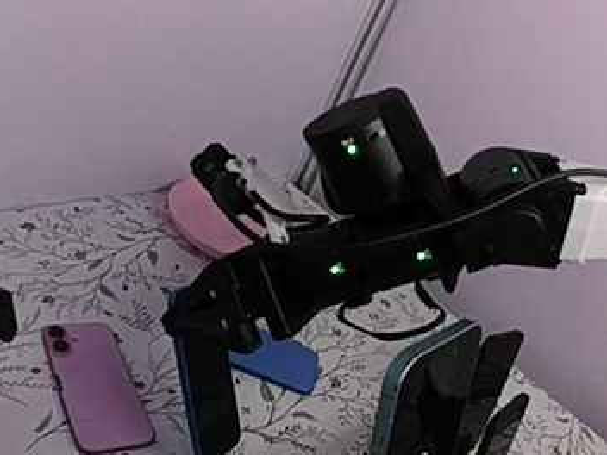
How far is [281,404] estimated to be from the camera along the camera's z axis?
0.570 meters

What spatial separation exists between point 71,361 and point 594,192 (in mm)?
446

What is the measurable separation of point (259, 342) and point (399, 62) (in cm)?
65.7

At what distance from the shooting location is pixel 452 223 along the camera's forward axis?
34.7 centimetres

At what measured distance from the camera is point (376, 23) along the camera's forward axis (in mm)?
914

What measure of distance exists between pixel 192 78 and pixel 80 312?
1.126ft

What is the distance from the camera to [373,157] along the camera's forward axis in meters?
0.342

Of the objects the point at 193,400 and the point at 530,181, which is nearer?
the point at 530,181

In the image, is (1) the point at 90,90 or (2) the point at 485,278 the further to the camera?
(2) the point at 485,278

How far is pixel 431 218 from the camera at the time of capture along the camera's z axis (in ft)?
1.179

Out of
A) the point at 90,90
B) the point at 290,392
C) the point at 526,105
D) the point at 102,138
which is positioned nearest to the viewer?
the point at 290,392

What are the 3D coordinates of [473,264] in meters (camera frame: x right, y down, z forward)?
(0.104, 0.023, 0.351)

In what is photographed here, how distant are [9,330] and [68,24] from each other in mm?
423

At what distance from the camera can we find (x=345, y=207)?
1.185 feet

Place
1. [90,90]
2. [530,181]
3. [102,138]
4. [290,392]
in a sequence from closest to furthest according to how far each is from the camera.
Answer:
[530,181] < [290,392] < [90,90] < [102,138]

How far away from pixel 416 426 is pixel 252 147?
73.9 cm

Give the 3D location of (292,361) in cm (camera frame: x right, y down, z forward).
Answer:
(-1.2, 14.4, 62.6)

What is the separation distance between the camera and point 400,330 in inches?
30.17

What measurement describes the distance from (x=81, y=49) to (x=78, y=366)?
338 millimetres

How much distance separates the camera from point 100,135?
2.267ft

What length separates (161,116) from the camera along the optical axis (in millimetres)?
746

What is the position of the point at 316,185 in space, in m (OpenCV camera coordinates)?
(0.023, -0.075, 1.047)

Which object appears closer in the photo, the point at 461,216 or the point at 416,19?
the point at 461,216
